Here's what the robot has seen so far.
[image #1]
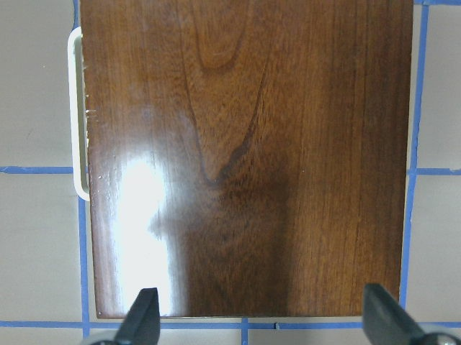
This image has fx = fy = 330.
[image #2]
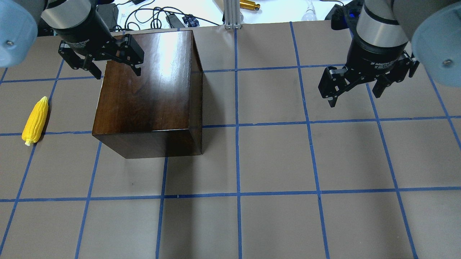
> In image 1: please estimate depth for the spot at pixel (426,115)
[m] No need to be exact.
0.48 metres
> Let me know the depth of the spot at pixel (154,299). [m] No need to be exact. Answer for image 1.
0.14 metres
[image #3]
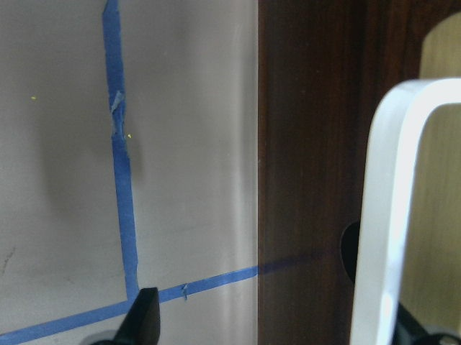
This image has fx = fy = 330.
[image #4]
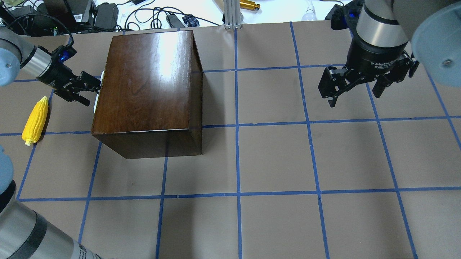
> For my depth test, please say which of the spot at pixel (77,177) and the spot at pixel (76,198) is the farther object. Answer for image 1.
The spot at pixel (76,198)
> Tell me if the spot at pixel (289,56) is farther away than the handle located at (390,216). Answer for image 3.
Yes
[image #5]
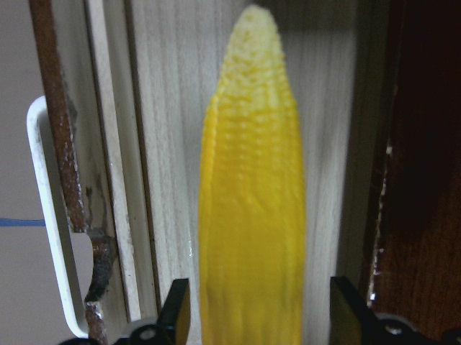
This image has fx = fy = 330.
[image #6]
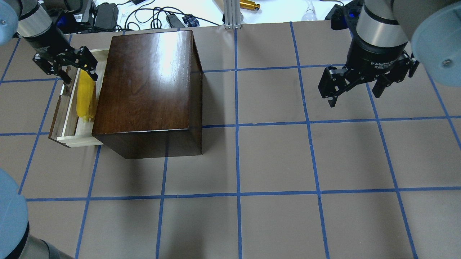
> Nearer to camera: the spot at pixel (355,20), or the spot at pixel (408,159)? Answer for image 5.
The spot at pixel (408,159)
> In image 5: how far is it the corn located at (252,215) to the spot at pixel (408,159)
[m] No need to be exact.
0.07 metres
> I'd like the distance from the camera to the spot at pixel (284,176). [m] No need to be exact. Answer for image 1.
0.27 metres
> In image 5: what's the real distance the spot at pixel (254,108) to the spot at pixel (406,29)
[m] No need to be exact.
0.06 metres
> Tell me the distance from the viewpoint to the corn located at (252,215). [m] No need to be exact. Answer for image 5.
0.15 metres
